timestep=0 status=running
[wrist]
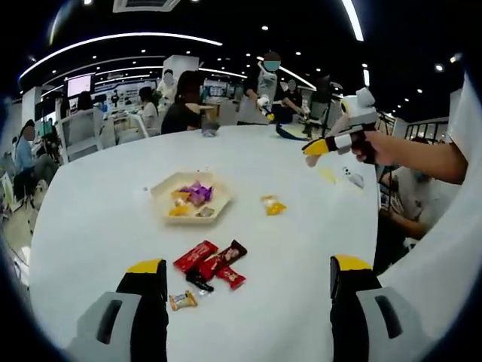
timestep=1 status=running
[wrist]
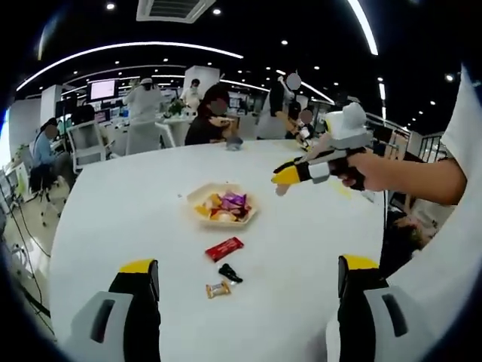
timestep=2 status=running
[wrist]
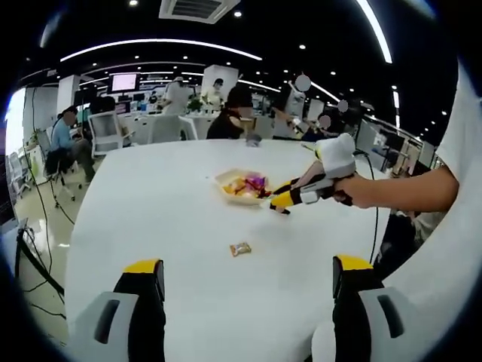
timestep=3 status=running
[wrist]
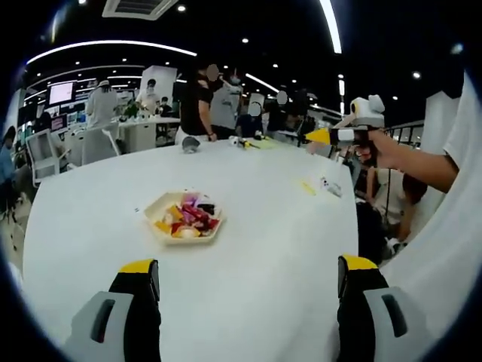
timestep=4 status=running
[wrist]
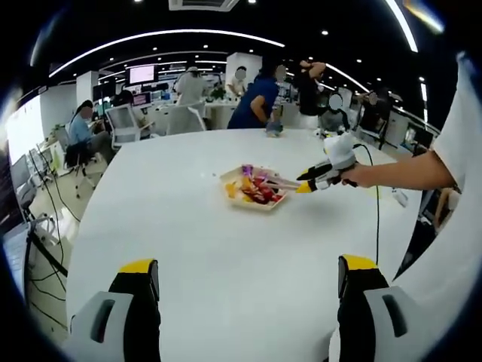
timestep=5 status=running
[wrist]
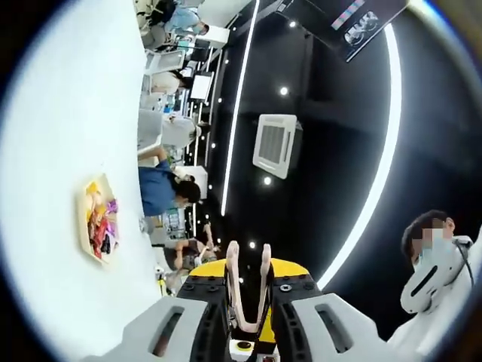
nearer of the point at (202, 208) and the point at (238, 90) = The point at (238, 90)
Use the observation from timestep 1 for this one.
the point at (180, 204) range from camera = 18.0in
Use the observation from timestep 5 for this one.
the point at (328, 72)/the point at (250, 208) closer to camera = The point at (328, 72)
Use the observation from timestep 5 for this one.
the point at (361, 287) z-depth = 57.4in
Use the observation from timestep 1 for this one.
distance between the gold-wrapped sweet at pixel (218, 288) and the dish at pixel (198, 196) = 11.7in
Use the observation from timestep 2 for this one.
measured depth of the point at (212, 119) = 108.0in
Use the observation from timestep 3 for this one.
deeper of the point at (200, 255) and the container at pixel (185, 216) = The container at pixel (185, 216)
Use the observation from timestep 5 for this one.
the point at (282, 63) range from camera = 93.5in
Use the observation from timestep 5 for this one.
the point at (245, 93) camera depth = 136.4in
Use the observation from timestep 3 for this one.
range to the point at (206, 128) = 46.8in
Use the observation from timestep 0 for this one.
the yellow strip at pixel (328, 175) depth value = 26.3in
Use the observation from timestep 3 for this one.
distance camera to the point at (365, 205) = 44.3in
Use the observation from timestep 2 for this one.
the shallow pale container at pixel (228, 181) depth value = 22.8in
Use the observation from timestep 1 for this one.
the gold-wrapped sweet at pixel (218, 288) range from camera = 9.4in
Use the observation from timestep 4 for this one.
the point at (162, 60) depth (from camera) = 160.0in
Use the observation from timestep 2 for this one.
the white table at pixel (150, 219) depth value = 13.9in
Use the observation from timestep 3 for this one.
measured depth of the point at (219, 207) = 17.5in
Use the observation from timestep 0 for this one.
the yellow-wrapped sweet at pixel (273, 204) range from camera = 16.1in
